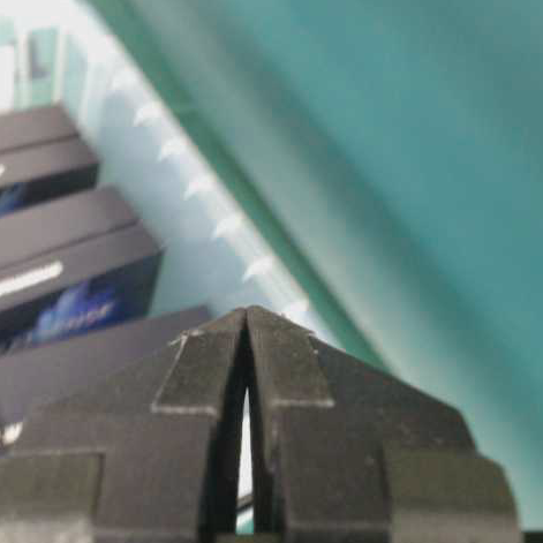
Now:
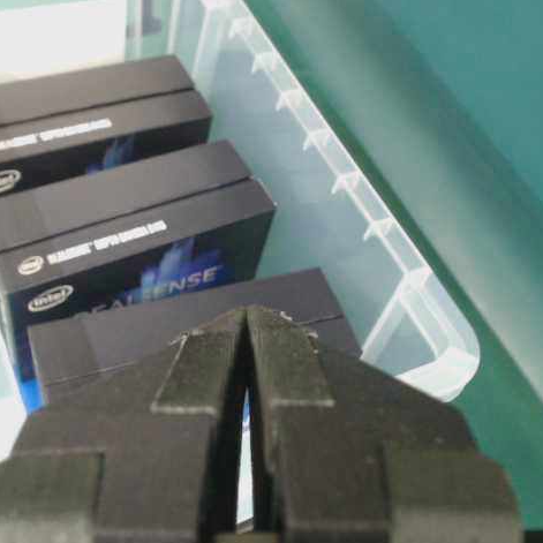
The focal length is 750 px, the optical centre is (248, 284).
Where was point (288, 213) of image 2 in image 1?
[176, 255]
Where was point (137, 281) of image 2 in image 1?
[35, 323]
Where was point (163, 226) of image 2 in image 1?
[56, 271]
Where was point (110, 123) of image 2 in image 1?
[0, 172]
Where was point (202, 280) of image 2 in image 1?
[99, 318]
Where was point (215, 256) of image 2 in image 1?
[110, 294]
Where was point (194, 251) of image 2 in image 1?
[89, 292]
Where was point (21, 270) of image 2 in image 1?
out of view
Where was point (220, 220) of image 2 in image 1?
[112, 263]
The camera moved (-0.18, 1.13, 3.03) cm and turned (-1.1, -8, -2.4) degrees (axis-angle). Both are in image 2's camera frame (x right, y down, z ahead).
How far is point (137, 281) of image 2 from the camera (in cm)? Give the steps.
Same point in image 1: (35, 323)
Lens distortion: small
Without the rotation = (35, 323) rotated by (1.1, 8, 2.4) degrees = (144, 301)
Parallax in y = 301 - 281 = 20 px
Pixels from centre = 301 - 284 = 17 px
Depth = (focal length · move down - pixels from centre · move ahead) / parallax = (750 · 1.13 - 17 · 3.03) / 20 = (847.5 - 51.51) / 20 = 795.99 / 20 = 39.8 cm
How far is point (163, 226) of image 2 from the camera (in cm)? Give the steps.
Same point in image 1: (56, 271)
Lens distortion: small
Without the rotation = (56, 271) rotated by (1.1, 8, 2.4) degrees = (165, 251)
Parallax in y = 251 - 226 = 25 px
Pixels from centre = 251 - 284 = -33 px
Depth = (focal length · move down - pixels from centre · move ahead) / parallax = (750 · 1.13 - (-33) · 3.03) / 25 = (847.5 - (-99.99)) / 25 = 947.49 / 25 = 37.9 cm
